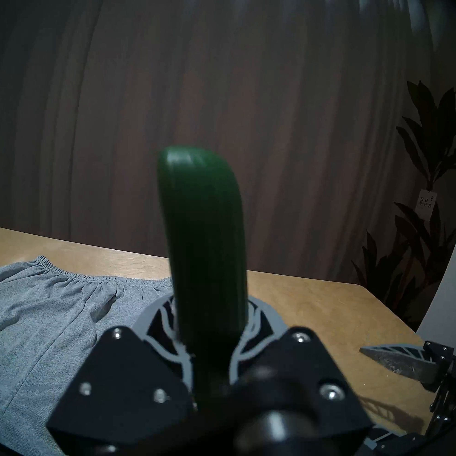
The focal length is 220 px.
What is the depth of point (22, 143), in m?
0.958
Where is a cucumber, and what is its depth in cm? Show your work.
Position in the image: (205, 249)
Edges: (172, 279), (245, 268)
Size in the image = √((245 − 172)² + (279 − 268)²) = 74 px
True size ≈ 2.7 cm
Depth = focal length × true size ÷ size in the image = 220 × 2.7 ÷ 74 = 8.0 cm
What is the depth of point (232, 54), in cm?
92.8
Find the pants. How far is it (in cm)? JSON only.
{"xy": [4, 318], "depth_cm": 21.8}
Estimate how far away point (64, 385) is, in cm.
17.9
